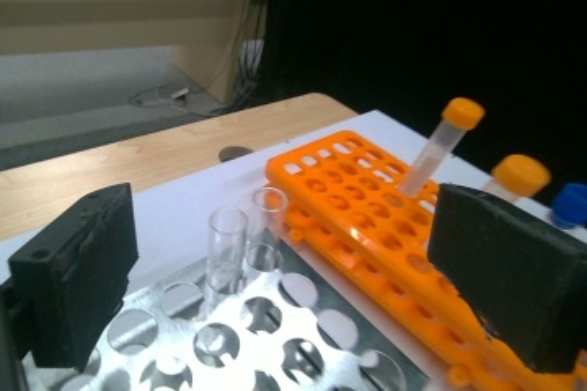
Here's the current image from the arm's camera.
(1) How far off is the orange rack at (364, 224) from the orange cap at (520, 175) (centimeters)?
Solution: 10.0
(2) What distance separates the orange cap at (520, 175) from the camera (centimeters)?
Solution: 17.7
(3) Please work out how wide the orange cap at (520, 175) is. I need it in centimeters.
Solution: 2.2
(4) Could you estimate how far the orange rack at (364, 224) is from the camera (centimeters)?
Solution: 25.5
